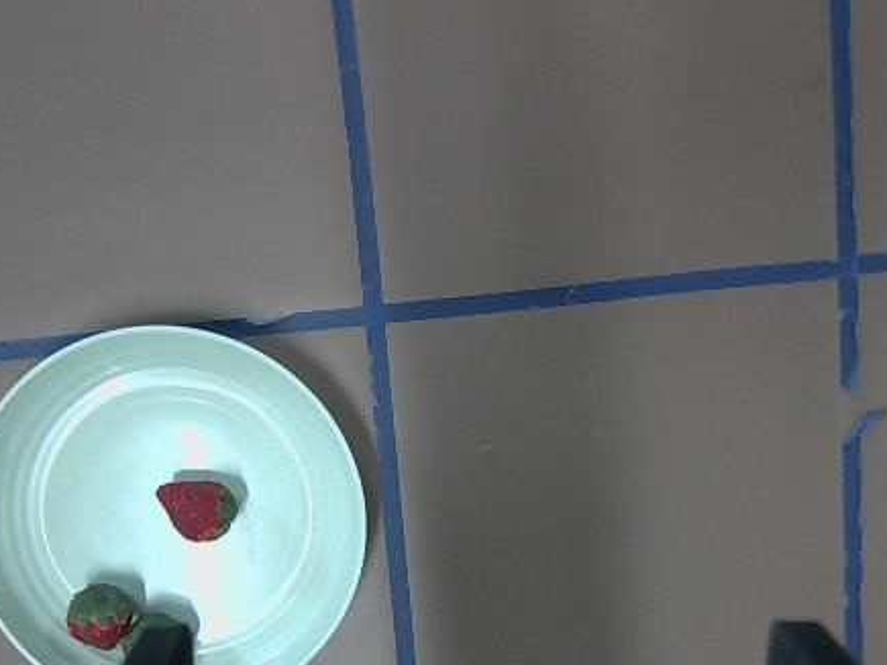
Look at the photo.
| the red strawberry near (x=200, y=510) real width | 3.4 cm |
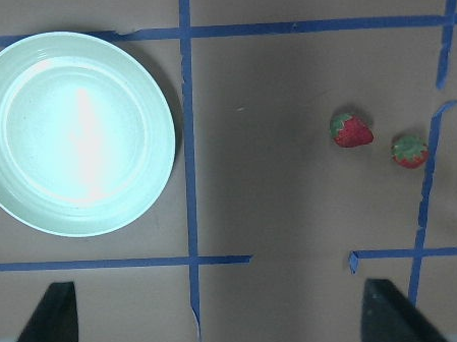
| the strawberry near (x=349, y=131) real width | 3.5 cm |
